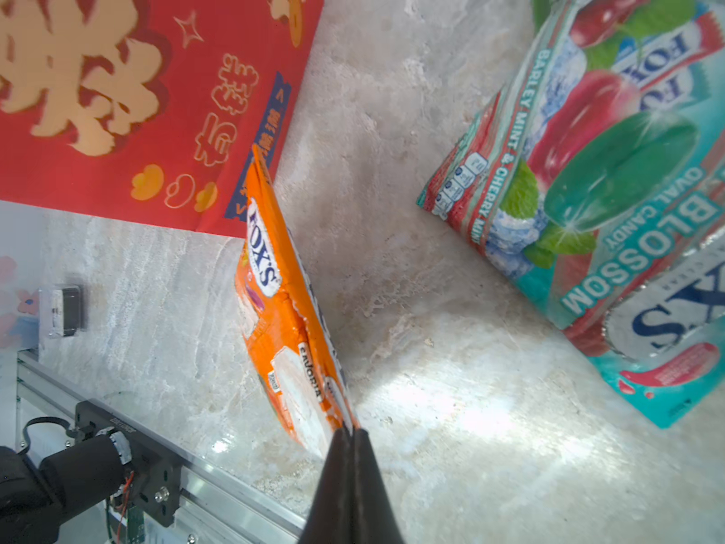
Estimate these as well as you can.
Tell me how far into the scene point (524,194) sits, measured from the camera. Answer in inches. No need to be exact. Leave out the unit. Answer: 6
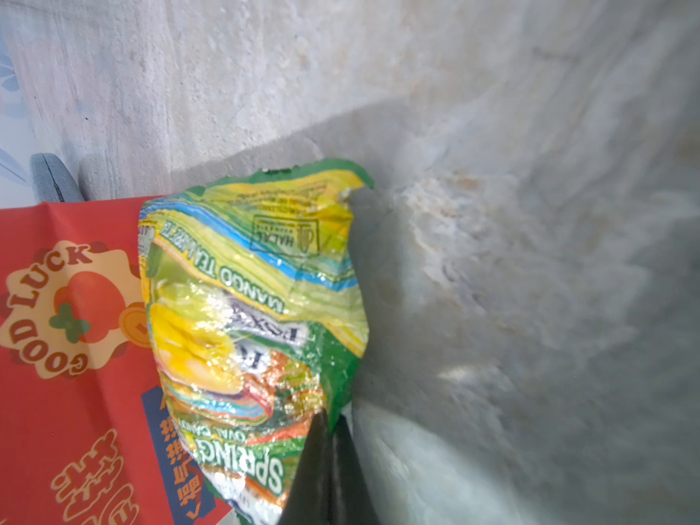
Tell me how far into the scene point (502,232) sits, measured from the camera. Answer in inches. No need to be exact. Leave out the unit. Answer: 3
